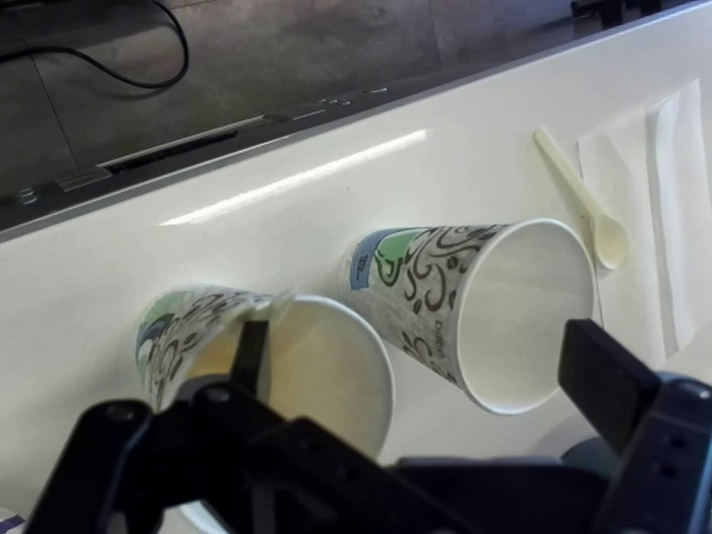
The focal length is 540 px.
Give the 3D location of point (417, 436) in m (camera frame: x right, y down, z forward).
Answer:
(0.041, 0.116, 0.374)

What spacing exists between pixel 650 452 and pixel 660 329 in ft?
1.576

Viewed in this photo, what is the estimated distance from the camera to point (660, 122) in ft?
1.523

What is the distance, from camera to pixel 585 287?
264 millimetres

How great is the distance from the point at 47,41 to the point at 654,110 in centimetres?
92.1

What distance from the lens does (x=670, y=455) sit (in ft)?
0.303

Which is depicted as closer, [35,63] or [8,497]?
[8,497]

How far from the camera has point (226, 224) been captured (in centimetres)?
27.6

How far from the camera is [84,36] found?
0.929m

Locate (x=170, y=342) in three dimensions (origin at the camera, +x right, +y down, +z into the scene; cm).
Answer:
(-7.0, 2.9, 20.2)

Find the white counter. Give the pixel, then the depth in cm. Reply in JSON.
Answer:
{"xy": [32, 348], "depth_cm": 23.4}

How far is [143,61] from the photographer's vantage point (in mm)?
990

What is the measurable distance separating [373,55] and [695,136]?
2.939ft

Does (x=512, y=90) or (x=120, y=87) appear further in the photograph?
(x=120, y=87)

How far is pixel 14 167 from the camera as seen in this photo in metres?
0.898

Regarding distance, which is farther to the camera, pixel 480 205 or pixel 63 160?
pixel 63 160

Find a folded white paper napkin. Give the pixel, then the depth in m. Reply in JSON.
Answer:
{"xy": [684, 245], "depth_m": 0.513}

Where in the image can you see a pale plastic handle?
[281, 304]

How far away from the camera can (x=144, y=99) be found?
3.279ft

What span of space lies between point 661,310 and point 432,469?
489mm
